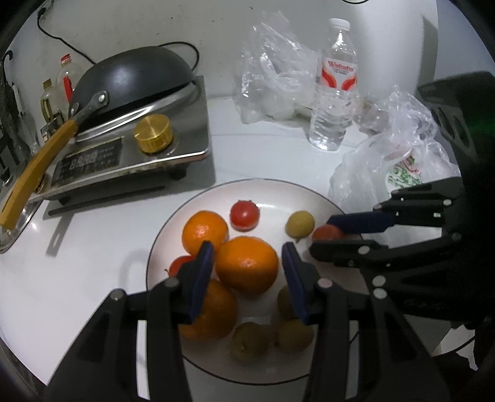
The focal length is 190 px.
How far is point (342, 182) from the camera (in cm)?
21.7
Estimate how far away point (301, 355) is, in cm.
9.2
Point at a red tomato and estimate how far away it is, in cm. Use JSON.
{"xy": [326, 232], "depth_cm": 14.0}
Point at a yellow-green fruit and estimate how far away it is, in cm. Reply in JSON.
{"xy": [299, 223], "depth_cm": 16.0}
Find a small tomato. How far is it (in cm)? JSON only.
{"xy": [244, 215], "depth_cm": 16.4}
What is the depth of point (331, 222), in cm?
15.1
